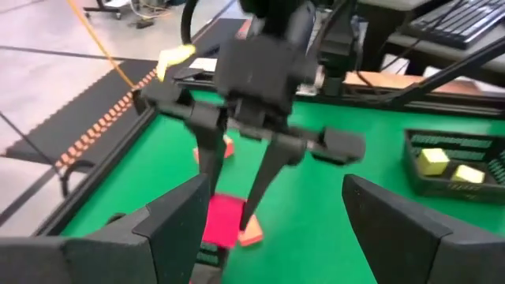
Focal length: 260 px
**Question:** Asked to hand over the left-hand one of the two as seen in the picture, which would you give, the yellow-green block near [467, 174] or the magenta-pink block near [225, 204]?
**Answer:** The magenta-pink block

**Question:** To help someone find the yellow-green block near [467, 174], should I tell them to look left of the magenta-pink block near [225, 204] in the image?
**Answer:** No

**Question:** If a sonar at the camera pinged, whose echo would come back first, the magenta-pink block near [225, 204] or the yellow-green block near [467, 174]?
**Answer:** The magenta-pink block

